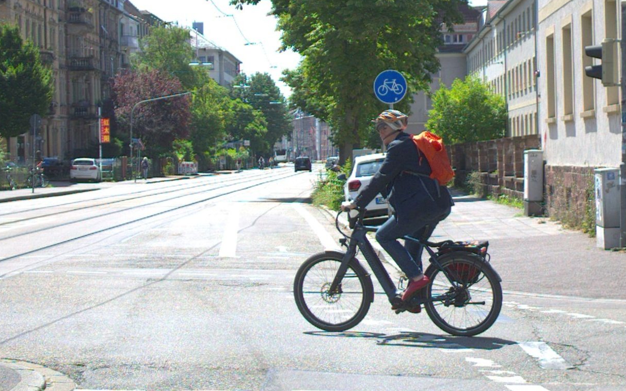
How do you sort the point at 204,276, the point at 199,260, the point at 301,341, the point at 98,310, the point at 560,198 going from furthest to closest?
the point at 560,198 → the point at 199,260 → the point at 204,276 → the point at 98,310 → the point at 301,341

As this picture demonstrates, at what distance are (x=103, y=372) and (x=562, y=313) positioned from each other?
609 cm

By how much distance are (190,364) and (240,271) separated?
33.8 feet

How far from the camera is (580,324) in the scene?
15.6 m

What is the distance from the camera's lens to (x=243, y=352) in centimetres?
1331

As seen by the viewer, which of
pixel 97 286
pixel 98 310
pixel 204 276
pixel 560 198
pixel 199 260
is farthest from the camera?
pixel 560 198

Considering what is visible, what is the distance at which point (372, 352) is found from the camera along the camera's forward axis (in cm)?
1366

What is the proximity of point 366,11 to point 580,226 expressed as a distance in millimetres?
22476

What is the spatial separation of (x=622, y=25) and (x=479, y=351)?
13.3 metres

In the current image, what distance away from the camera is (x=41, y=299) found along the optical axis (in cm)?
1834

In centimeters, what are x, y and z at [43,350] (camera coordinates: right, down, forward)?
(-205, 117, 1352)

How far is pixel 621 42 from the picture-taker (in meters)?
23.3

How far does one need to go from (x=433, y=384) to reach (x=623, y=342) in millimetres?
2866

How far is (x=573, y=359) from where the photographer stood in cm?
1327

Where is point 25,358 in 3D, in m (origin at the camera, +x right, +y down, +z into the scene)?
(-2.07, 1.16, 12.75)

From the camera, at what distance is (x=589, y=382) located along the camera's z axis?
1215 cm

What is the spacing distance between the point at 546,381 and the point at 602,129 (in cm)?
1651

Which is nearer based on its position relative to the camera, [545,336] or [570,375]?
[570,375]

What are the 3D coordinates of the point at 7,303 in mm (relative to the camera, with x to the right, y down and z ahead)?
(-3082, 1083, 17905)

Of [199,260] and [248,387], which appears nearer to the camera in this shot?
[248,387]

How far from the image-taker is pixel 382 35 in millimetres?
50615

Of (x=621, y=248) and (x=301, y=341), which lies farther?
(x=621, y=248)

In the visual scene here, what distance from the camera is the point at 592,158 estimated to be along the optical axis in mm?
29571
